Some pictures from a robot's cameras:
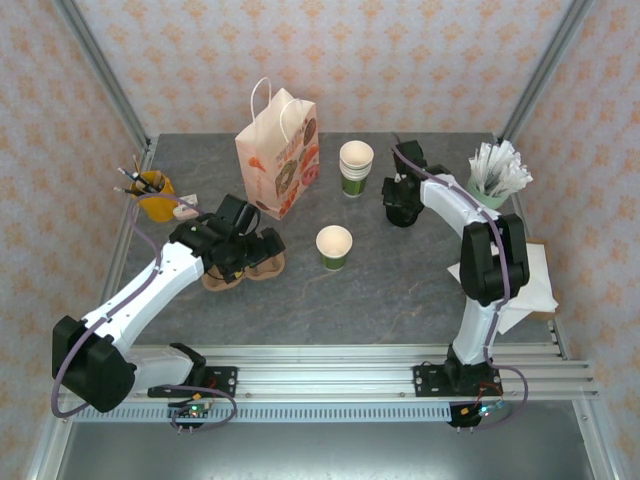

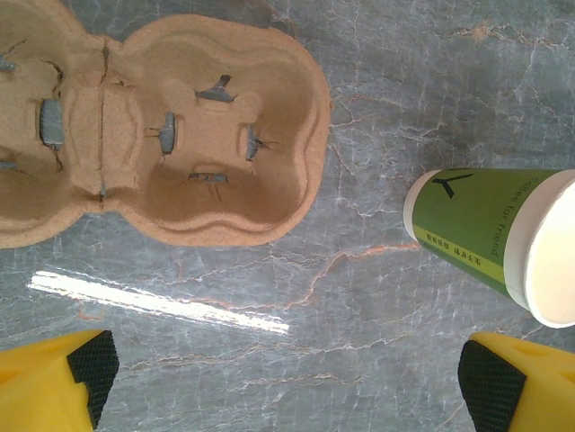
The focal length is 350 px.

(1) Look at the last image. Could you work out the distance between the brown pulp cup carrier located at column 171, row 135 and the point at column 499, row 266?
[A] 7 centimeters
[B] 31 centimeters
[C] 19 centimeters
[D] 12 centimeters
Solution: C
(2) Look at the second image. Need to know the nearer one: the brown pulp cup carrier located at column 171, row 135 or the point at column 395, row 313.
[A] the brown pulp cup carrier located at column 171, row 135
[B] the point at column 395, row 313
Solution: A
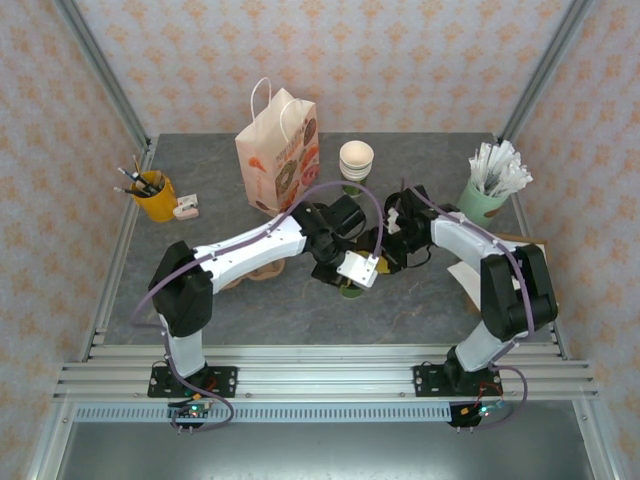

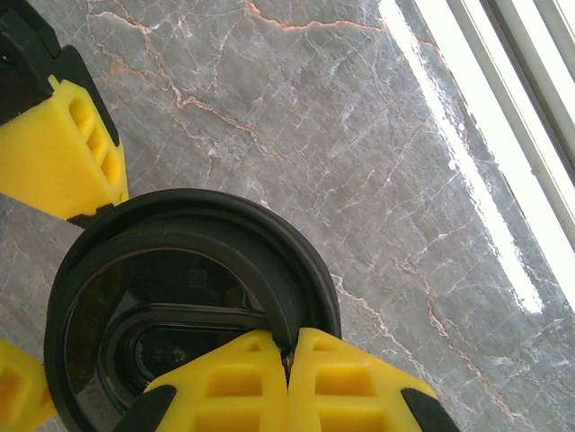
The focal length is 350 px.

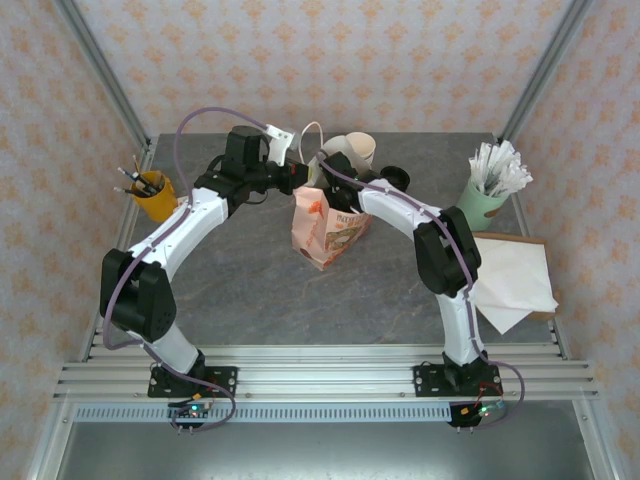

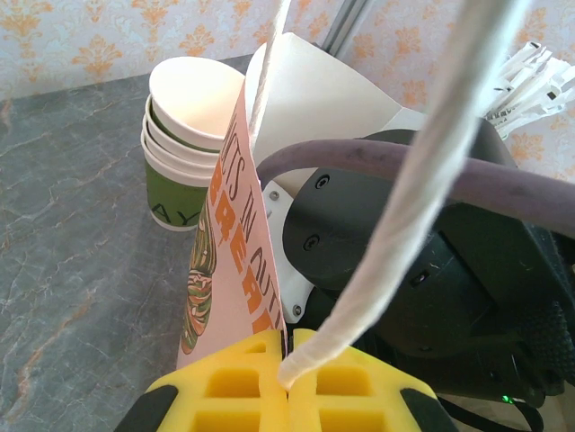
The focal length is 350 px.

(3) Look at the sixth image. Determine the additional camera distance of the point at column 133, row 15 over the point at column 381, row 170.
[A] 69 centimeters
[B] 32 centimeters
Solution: B
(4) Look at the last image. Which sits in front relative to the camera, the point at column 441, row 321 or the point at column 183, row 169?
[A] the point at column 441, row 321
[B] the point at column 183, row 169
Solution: A
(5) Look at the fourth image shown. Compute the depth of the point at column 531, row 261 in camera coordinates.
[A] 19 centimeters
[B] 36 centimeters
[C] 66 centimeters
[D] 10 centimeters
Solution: A
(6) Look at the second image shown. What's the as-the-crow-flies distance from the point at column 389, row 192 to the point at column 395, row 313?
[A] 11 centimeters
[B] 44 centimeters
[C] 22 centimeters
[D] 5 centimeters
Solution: A
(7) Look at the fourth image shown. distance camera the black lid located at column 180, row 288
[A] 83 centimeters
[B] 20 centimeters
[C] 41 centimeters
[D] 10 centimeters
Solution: D
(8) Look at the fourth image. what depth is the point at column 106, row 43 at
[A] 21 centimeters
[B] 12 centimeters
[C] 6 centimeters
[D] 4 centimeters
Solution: A
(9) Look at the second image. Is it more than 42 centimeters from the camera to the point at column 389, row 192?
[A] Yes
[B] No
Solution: B
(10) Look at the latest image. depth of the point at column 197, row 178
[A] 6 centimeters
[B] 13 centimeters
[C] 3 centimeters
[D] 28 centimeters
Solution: D
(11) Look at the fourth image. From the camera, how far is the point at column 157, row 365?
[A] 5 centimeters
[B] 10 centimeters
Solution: B
